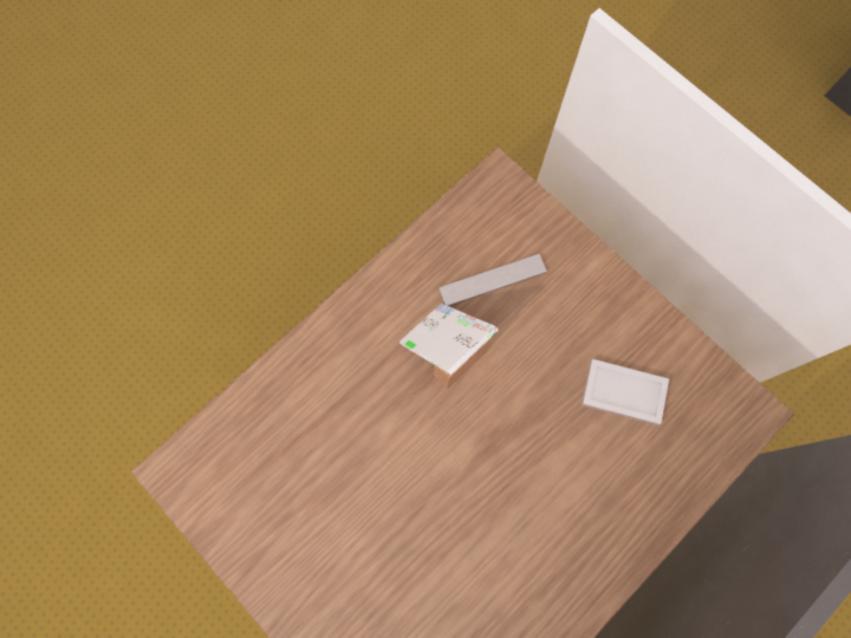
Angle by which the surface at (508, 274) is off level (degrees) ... 0
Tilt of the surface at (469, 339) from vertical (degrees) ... 38
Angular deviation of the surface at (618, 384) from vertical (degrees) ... 90
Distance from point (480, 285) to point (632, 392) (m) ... 0.288
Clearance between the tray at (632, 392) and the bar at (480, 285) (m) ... 0.159
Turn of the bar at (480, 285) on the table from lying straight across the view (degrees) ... 20
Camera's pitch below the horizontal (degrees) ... 74
